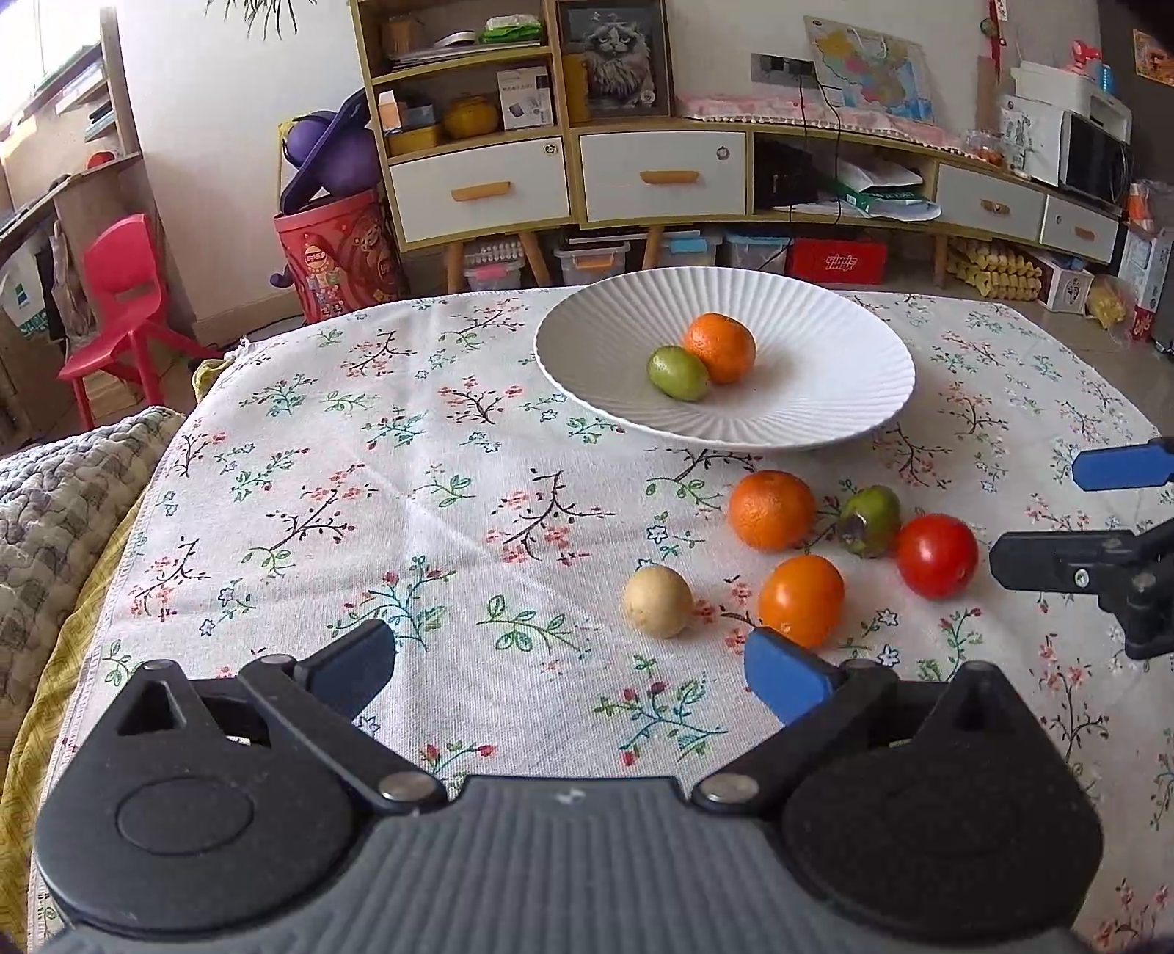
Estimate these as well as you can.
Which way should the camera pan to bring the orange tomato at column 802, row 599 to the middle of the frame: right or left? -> right
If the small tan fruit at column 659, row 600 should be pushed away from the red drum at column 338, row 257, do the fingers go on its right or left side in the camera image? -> left
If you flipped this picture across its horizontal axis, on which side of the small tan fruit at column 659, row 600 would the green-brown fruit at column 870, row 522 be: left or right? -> right
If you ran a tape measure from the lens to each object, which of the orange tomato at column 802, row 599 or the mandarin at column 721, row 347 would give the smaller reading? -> the orange tomato
